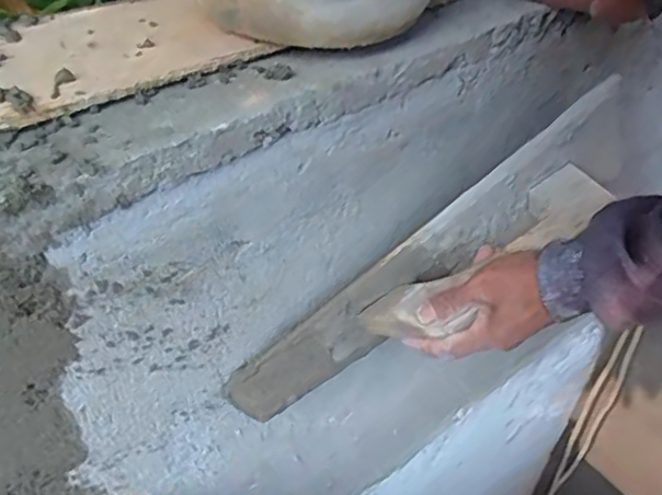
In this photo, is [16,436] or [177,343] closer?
[16,436]

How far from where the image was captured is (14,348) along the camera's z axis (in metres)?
0.330

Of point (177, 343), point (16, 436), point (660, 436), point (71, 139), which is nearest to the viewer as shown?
point (71, 139)

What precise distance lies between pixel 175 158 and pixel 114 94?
0.181 feet

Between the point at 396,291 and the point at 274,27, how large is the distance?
0.225m

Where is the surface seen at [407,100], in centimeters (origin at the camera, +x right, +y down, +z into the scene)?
(5.2, -10.1, 42.5)

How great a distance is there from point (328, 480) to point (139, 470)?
30.9 centimetres

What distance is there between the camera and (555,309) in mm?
434

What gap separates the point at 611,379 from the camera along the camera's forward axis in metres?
1.294

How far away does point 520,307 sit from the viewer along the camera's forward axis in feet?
1.436

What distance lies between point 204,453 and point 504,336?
0.263 m

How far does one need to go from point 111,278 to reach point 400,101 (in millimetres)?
219

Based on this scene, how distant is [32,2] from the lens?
1.283 metres

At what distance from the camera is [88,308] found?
348 millimetres

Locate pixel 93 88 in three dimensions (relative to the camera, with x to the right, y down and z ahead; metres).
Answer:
(-0.129, -0.087, 0.338)

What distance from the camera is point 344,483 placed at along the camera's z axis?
2.531 ft

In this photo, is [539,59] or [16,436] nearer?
[16,436]

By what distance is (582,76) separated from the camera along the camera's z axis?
569 millimetres

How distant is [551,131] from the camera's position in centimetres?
49.0

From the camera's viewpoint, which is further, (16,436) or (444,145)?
(444,145)

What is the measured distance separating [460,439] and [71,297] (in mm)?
804

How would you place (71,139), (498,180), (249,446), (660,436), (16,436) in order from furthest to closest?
(660,436), (249,446), (498,180), (16,436), (71,139)

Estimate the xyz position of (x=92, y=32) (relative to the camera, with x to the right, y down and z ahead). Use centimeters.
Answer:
(-15.0, -13.5, 39.2)
